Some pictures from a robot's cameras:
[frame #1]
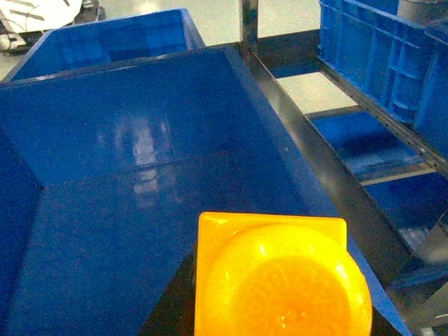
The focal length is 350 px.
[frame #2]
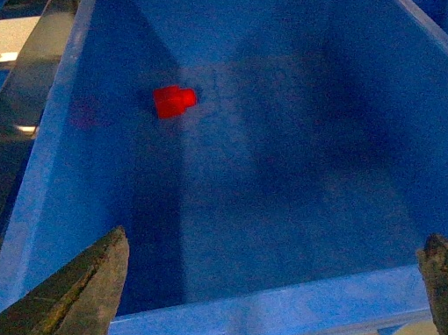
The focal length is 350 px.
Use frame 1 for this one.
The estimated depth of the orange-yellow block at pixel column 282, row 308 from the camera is 59 millimeters.
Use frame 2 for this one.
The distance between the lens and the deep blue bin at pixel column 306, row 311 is 163 millimeters.
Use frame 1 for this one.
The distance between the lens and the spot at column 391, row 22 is 595 millimeters.
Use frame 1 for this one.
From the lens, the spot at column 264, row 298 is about 59 millimeters away.
